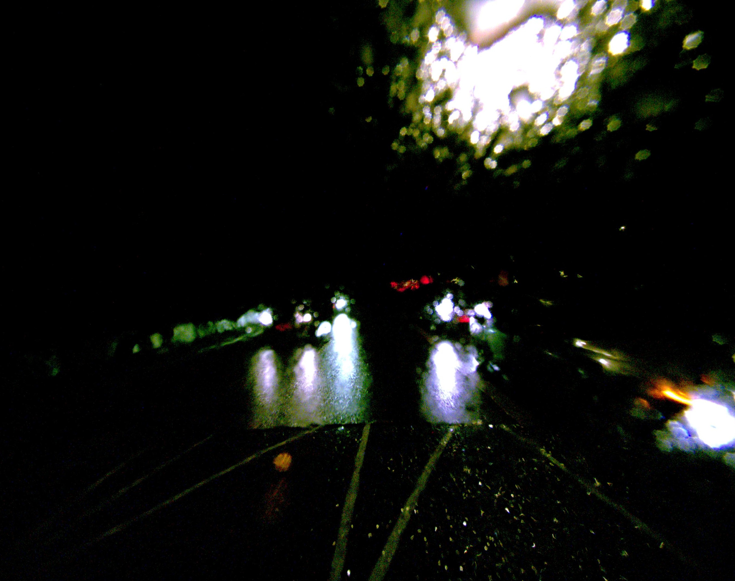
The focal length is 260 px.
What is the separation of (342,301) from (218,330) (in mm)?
10886

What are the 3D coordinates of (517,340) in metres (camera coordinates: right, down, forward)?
(2.17, 0.69, 3.77)

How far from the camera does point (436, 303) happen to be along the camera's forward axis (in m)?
9.76

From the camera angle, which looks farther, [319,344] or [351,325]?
[351,325]

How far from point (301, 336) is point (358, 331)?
123 inches

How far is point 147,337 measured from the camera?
674 centimetres

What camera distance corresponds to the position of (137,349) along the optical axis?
632 centimetres

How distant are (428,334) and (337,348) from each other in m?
3.45

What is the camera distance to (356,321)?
14.5m

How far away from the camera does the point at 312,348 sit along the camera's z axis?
7.84m

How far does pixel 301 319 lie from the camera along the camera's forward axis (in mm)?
8502

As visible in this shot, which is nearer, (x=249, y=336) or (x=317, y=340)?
(x=317, y=340)

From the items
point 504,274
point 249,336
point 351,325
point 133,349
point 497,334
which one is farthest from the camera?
point 504,274

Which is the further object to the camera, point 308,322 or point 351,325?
point 351,325

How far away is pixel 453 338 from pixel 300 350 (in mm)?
4961

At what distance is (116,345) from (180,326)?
190cm

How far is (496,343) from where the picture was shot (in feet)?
14.1

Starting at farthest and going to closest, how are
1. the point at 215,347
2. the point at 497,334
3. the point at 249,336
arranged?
the point at 249,336 → the point at 215,347 → the point at 497,334

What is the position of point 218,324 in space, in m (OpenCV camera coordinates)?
(-5.68, 1.16, 9.73)

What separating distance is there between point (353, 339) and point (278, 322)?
2.61m

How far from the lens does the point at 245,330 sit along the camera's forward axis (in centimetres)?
1092

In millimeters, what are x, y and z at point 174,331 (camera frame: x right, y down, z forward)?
(-5693, 1122, 7564)

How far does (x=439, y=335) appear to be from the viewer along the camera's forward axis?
9.23 m
